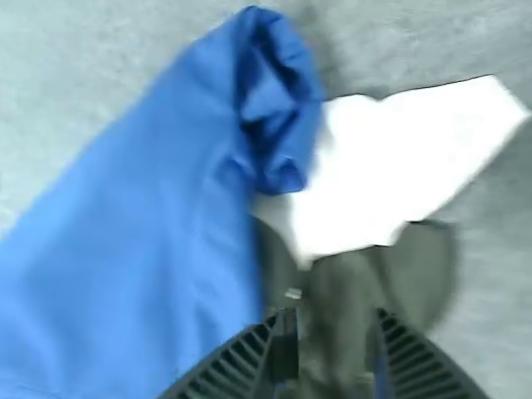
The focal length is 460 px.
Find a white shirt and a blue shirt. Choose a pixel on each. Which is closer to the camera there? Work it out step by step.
White shirt: pixel (405, 163), depth ≈ 24.3 cm
Blue shirt: pixel (133, 294), depth ≈ 21.0 cm
Depths: 21.0 < 24.3
Answer: blue shirt
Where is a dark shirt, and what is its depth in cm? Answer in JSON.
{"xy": [415, 274], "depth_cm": 24.2}
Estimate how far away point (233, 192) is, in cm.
21.5
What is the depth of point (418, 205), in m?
0.246
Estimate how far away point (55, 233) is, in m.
0.219
